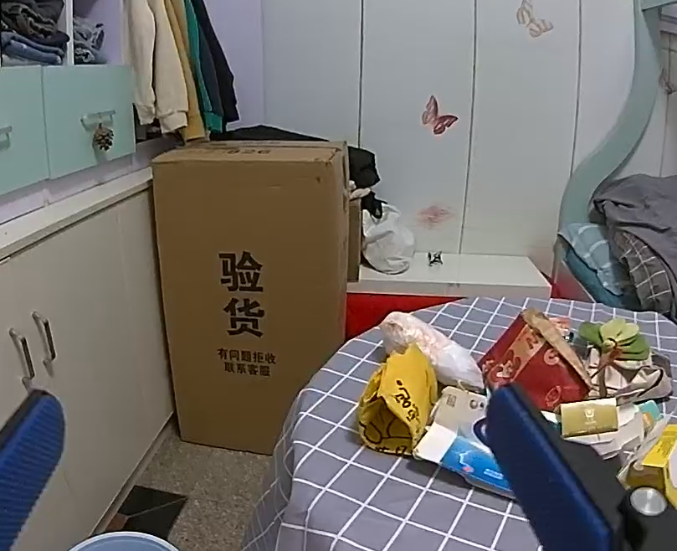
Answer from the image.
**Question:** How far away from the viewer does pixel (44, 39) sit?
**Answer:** Around 828 millimeters.

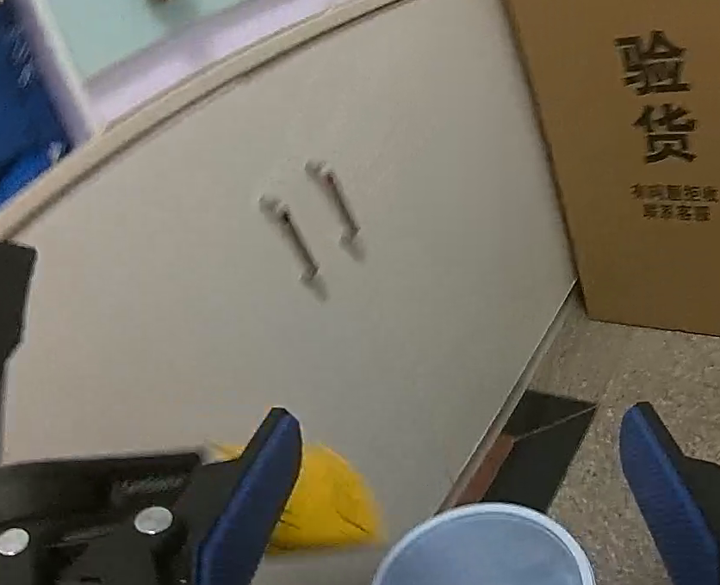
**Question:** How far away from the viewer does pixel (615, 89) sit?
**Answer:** Around 696 millimeters.

